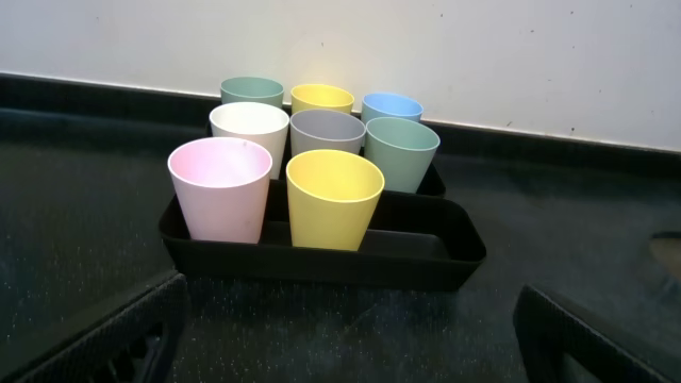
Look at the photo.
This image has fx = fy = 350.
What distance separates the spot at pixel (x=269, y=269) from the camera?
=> About 10.9 inches from the camera.
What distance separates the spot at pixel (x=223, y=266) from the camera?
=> About 10.8 inches from the camera.
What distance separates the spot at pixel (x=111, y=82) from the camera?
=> About 20.0 inches from the camera.
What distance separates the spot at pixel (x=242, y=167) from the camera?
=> About 11.7 inches from the camera.
